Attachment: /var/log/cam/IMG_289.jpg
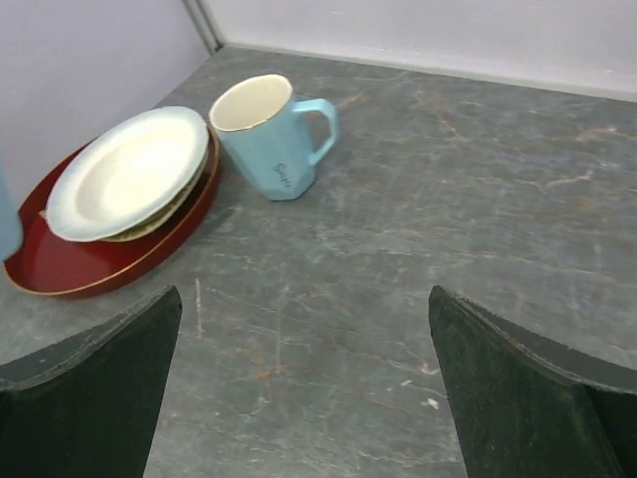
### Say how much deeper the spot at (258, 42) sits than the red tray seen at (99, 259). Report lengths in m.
0.252 metres

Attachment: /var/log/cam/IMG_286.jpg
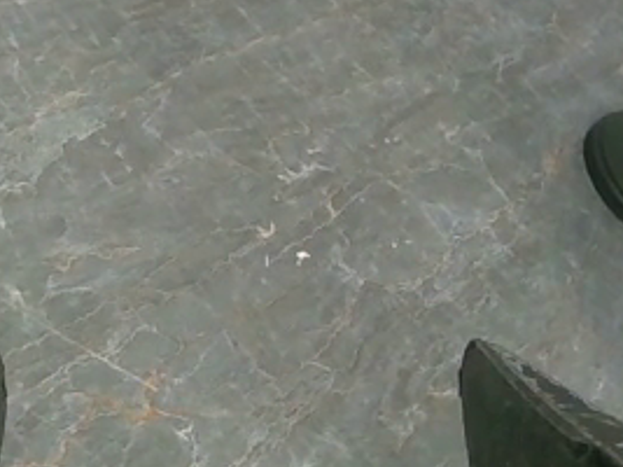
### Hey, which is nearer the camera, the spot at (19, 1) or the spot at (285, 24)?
the spot at (19, 1)

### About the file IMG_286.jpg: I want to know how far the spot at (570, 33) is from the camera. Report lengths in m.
0.750 metres

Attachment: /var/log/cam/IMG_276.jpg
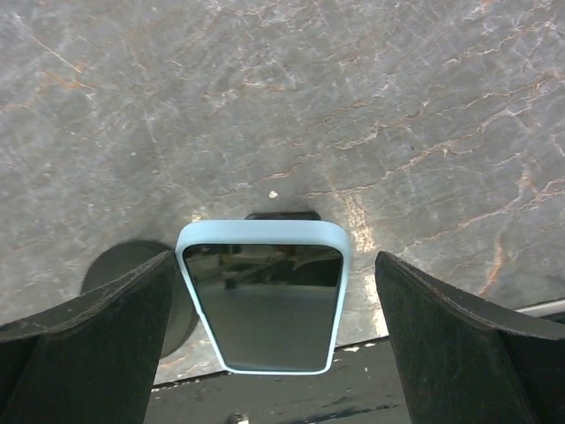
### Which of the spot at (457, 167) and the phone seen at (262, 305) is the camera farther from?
the spot at (457, 167)

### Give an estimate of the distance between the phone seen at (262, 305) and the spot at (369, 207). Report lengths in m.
0.170 metres

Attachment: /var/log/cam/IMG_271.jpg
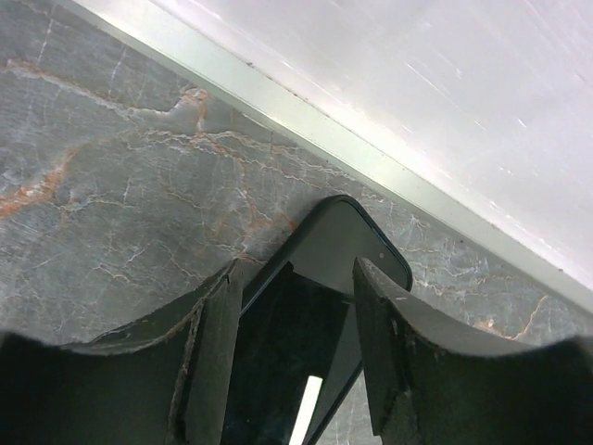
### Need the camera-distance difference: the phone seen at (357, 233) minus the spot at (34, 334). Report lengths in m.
0.060 metres

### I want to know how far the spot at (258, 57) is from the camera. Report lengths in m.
0.183 metres

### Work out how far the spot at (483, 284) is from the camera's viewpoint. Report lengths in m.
0.259 metres

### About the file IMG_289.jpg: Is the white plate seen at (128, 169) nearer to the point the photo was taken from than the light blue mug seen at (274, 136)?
nope

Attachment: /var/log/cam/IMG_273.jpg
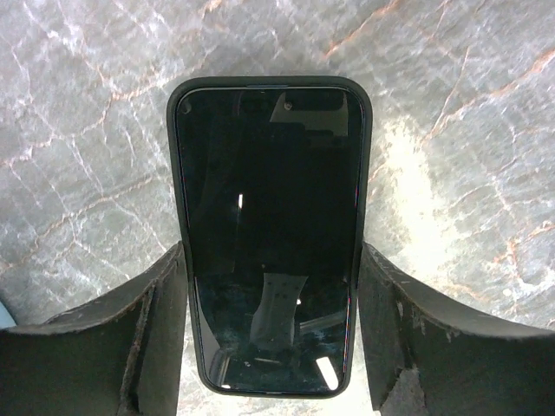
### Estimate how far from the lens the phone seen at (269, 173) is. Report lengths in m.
0.130 metres

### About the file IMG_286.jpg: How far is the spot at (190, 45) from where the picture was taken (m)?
0.550 metres

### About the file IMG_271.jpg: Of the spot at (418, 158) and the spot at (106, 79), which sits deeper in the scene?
the spot at (418, 158)

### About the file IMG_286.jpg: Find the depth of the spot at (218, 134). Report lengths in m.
0.525 metres

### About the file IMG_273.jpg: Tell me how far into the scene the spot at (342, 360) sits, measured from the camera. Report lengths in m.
0.160 metres

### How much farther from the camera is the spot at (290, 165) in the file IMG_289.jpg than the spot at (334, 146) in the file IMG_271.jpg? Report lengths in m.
0.220 metres

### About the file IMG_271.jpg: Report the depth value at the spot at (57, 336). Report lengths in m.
0.136 metres

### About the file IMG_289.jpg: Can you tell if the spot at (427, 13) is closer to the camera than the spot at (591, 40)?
nope

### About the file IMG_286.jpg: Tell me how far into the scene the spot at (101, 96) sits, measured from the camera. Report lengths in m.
0.499 metres

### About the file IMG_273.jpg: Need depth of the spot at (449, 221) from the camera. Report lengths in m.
0.145 metres

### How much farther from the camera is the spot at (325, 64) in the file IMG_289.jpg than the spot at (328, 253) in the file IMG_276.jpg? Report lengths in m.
0.486 metres

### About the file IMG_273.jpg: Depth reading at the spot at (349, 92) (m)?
0.122 metres

